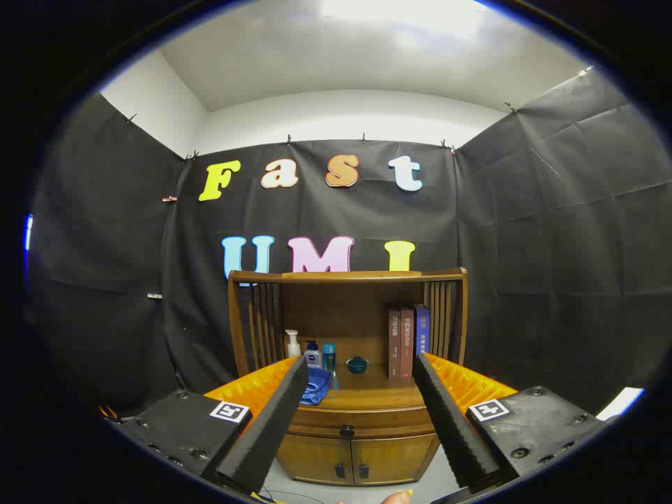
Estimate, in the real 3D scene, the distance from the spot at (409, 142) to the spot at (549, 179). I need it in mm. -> Around 1037 millimeters.
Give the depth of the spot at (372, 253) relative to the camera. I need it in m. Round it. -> Estimated at 1.16 meters.
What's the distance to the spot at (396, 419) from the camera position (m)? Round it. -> Roughly 0.40 meters from the viewpoint.
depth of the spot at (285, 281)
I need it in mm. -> It's roughly 508 millimeters from the lens.
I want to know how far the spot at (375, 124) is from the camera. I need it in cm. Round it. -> Roughly 151 centimeters.
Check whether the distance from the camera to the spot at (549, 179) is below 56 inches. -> yes
